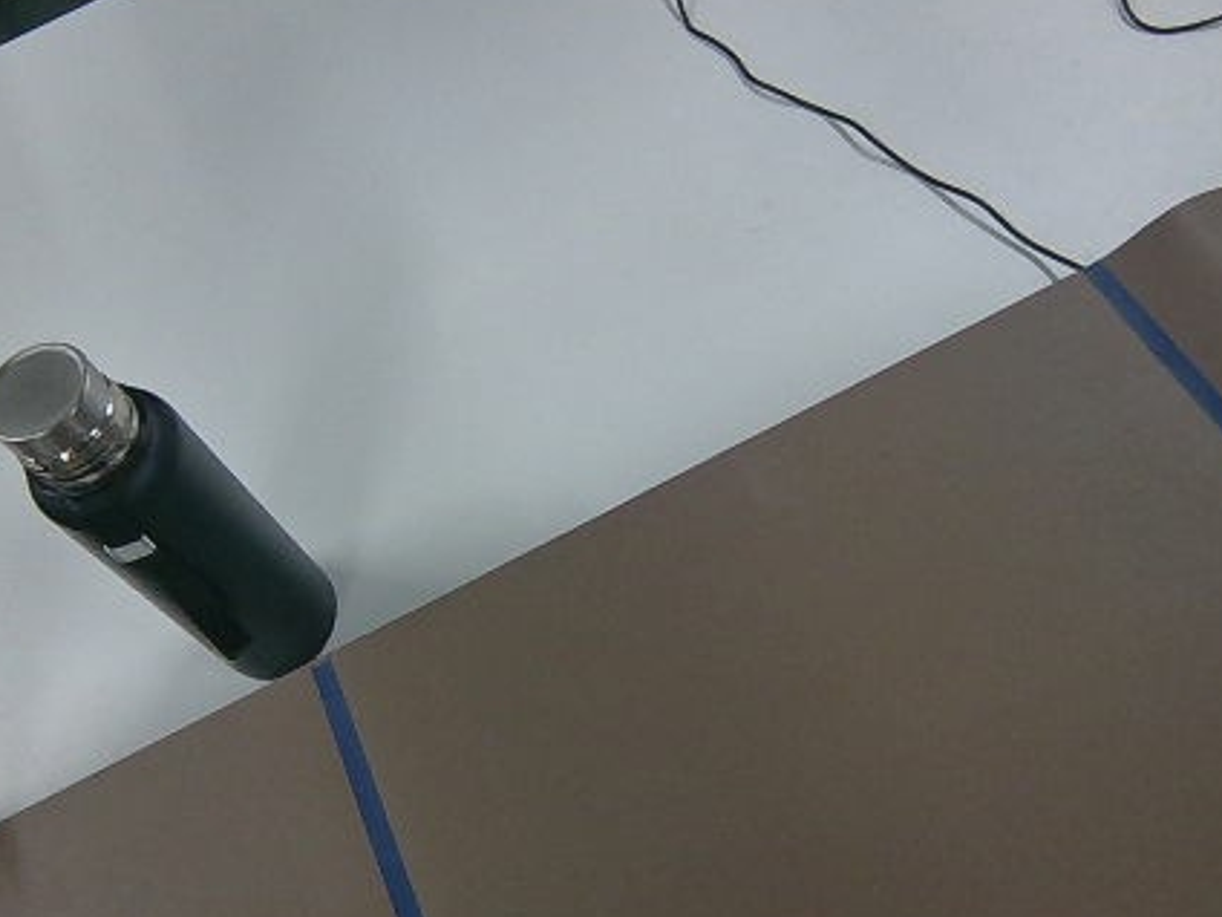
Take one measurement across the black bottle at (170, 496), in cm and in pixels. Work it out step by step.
Real span ≈ 6.6 cm
Endpoints: (106, 561), (212, 455)
Span in the image = √((212 - 106)² + (561 - 455)²) = 150 px
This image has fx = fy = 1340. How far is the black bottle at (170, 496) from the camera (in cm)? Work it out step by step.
Depth = focal length · real span / span in the image = 1340 · 6.6 / 150 = 59.0 cm
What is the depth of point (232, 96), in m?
0.95
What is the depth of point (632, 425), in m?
0.75
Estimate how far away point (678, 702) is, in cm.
55.9
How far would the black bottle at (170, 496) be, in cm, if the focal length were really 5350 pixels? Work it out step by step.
Depth = focal length · real span / span in the image = 5350 · 6.6 / 150 = 235.4 cm
